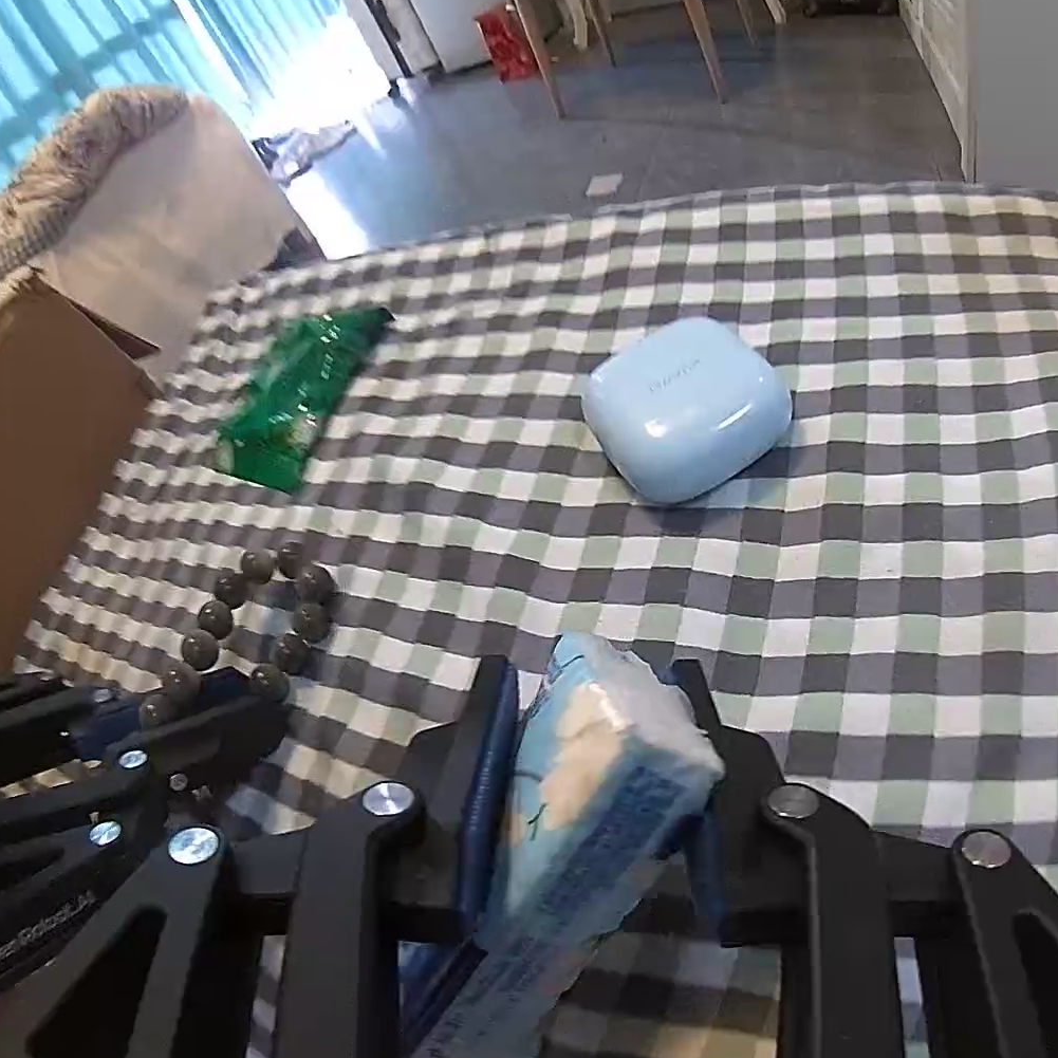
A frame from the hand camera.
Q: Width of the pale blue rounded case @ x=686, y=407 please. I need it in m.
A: It's about 0.047 metres across.
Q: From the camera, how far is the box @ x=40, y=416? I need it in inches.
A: About 9.2 inches.
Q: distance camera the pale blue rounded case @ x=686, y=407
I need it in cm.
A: That's 15.9 centimetres.
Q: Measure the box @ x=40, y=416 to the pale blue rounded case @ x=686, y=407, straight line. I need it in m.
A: 0.304 metres
